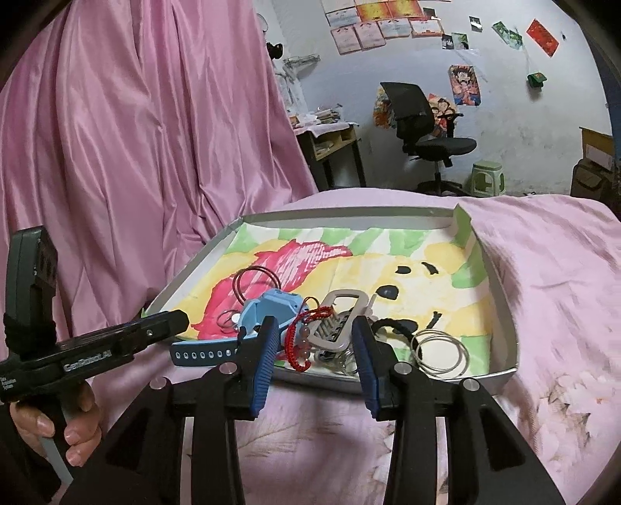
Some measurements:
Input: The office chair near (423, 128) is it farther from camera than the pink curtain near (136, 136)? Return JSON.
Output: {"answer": true}
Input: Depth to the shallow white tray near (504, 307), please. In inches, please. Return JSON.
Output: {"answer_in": 5.5}
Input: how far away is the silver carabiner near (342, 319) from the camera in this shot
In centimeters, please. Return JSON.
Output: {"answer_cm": 17.2}
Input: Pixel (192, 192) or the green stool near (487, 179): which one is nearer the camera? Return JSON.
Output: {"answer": "pixel (192, 192)"}
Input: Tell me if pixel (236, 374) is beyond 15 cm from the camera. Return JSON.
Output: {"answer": false}
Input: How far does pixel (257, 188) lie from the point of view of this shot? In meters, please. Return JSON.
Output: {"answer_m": 0.868}
